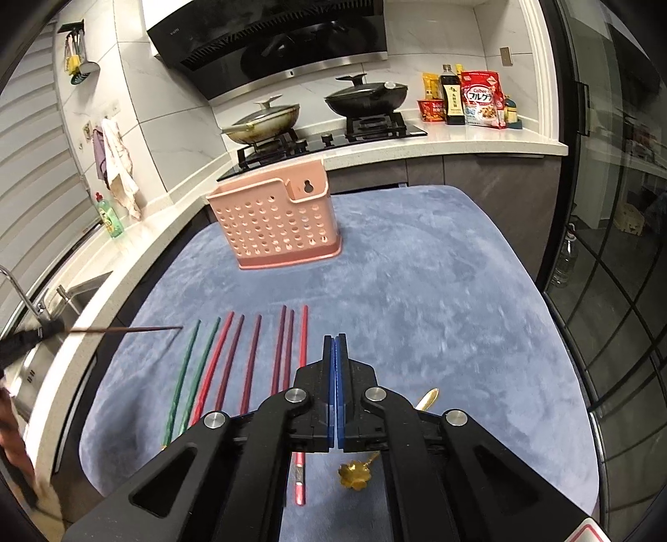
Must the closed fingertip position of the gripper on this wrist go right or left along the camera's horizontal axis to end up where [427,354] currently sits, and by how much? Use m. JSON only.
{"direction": "right", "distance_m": 0.093}

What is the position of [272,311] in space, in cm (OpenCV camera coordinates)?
(-8.5, 4.2, 34.2)

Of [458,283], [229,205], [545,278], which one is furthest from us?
[545,278]

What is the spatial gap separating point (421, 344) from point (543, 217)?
93.5cm

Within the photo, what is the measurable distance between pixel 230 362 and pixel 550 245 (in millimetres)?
1227

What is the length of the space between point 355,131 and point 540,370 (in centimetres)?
95.9

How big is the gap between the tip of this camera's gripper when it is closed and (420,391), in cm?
13.7

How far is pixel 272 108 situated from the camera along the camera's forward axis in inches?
31.99

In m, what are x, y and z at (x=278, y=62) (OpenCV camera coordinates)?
(-0.253, -0.965, 0.818)

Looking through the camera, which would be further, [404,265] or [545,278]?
[545,278]

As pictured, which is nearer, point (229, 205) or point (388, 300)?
point (388, 300)

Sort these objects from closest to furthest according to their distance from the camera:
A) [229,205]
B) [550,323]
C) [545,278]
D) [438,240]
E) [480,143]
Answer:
[550,323] → [229,205] → [438,240] → [480,143] → [545,278]

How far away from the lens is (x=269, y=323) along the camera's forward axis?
32.7 centimetres

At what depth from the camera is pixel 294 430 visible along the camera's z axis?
62 millimetres

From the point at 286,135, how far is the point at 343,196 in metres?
0.579

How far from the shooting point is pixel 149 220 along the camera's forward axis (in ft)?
2.484

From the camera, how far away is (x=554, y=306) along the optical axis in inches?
38.78

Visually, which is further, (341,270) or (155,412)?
(341,270)

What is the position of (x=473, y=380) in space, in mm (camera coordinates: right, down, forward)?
(133, 97, 210)

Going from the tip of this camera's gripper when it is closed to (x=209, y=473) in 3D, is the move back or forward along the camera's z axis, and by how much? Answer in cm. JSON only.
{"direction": "back", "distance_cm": 8.9}

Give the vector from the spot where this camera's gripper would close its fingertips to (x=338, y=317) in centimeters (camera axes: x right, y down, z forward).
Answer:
(0.3, 0.8, 18.3)

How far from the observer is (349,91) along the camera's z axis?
2.354 feet

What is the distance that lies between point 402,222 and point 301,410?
421 mm

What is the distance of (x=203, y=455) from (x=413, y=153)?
0.783 metres

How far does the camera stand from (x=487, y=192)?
724 millimetres

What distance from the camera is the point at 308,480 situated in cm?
17.4

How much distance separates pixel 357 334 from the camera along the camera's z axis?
11.26 inches
